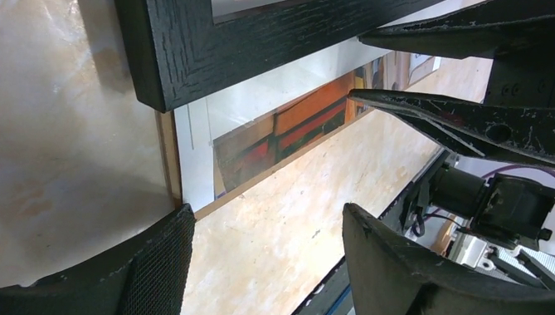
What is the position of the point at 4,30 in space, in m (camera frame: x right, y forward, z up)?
(-0.064, 0.082, 0.030)

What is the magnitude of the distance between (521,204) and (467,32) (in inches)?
14.27

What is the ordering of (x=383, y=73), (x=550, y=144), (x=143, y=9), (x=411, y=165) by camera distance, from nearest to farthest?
(x=143, y=9) < (x=550, y=144) < (x=383, y=73) < (x=411, y=165)

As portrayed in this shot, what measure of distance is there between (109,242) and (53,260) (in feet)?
0.062

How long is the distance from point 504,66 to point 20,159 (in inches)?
8.70

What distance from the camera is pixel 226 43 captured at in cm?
11.2

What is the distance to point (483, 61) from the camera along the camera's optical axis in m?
0.521

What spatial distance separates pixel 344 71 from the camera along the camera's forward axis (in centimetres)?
21.2

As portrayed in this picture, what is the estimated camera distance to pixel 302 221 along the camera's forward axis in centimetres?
25.1

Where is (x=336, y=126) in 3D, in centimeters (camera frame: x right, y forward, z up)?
(3.8, 23.4, 2.0)

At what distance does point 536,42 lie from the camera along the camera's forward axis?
0.169 meters

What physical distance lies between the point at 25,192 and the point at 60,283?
0.146 ft

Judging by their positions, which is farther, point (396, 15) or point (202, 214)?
point (396, 15)

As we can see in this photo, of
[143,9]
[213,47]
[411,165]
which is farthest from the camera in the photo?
[411,165]

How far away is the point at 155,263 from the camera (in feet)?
0.322

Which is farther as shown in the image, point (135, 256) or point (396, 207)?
point (396, 207)

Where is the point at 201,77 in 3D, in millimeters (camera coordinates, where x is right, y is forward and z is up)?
(-23, 110, 24)

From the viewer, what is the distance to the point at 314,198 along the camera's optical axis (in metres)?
0.250

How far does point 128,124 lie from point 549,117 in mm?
155

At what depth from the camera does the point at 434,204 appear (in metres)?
0.528

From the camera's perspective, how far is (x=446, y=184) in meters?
0.507

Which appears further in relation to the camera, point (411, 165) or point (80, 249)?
point (411, 165)

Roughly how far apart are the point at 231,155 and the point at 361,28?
0.086 meters
